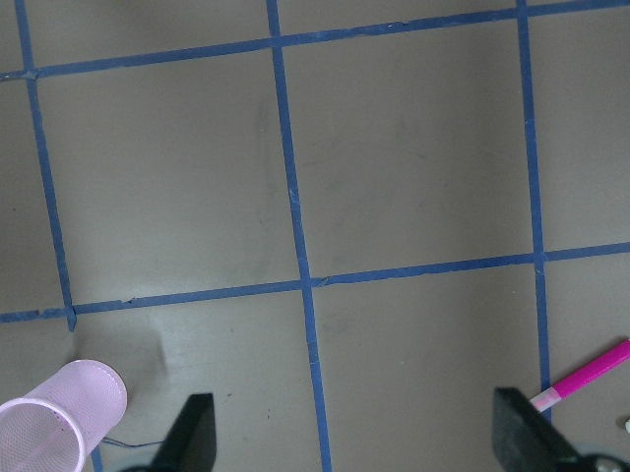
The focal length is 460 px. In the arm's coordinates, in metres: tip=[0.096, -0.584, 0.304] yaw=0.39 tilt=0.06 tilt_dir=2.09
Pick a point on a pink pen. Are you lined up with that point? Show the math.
Pink pen: at (581, 377)
Spot straight below the gripper: (332, 276)
Gap right in the picture ≈ 0.256 m
Gap up in the picture ≈ -0.111 m
Picture right, in the arm's axes = (cos(yaw), sin(yaw)) = (cos(0.39), sin(0.39)) = (0.925, 0.380)
Picture up, in the arm's axes = (-sin(yaw), cos(yaw)) = (-0.380, 0.925)
Move = gap right × picture right + gap up × picture up = 0.256 × (0.925, 0.380) + (-0.111) × (-0.380, 0.925) = (0.279, -0.005) m
Target = tip + move = (0.096, -0.584) + (0.279, -0.005) = (0.375, -0.589) m
Length of the move = √(0.279² + (-0.005)²) = 0.279 m
Lined up (within 0.02 m)? 0.279 ≥ 0.02, so no
